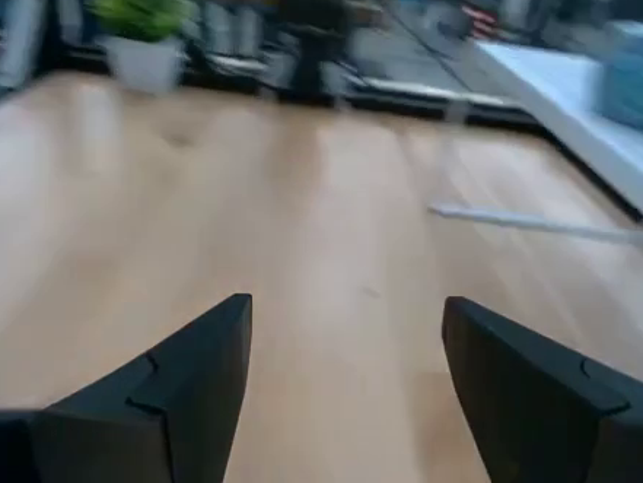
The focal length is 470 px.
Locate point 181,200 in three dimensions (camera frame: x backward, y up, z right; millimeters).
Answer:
(-404, 35, -121)

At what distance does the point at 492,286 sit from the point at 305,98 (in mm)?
418

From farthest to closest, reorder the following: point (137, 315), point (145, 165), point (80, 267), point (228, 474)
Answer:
point (145, 165), point (80, 267), point (137, 315), point (228, 474)

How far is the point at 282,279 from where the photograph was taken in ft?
1.099

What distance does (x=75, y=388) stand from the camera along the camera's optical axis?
0.236 meters

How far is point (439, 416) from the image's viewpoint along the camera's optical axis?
257 millimetres

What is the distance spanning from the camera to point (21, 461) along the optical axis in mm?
34

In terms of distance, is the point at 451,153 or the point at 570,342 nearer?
the point at 570,342

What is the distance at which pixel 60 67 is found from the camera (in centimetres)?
64.5

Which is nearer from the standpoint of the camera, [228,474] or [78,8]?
[228,474]

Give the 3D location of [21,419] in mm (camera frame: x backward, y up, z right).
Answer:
(-34, -13, -22)

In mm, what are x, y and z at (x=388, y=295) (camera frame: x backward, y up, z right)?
(-339, -38, 47)

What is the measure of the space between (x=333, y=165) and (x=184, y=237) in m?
0.207

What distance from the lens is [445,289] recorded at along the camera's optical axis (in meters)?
0.355

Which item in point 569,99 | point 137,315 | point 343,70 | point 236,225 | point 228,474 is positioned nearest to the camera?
point 228,474

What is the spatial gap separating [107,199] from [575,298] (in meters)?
0.384

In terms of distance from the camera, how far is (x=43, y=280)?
0.296 m

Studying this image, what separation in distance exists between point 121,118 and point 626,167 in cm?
50.6

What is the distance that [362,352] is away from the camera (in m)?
0.289

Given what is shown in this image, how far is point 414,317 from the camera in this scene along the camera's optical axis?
0.324 meters

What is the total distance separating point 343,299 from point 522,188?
12.21 inches

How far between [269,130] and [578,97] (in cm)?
37.1

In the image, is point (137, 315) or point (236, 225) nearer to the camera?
point (137, 315)
